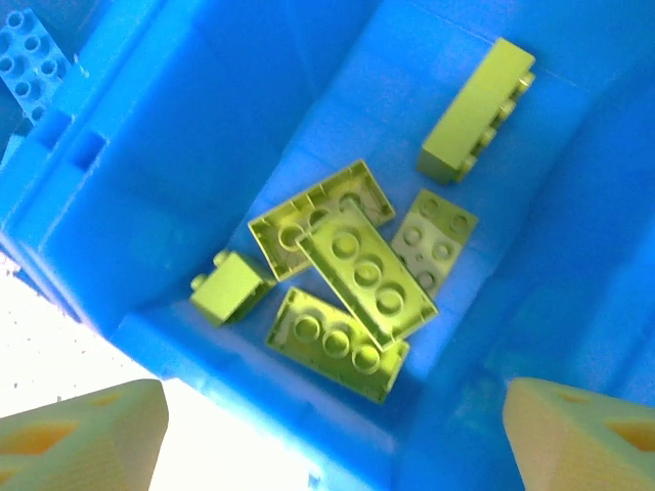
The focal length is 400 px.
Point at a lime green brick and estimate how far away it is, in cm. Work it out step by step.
Pixel: (435, 230)
Endpoints: (400, 227), (457, 258)
Size in pixels = √((457 - 400)² + (258 - 227)²) = 65 px
Real size ≈ 3.1 cm
Distance = focal length × real size / size in pixels = 400 × 3.1 / 65 = 19.1 cm
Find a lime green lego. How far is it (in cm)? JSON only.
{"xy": [483, 104], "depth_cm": 18.0}
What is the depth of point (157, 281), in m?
0.17
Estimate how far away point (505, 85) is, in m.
0.18
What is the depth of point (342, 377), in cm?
19.4
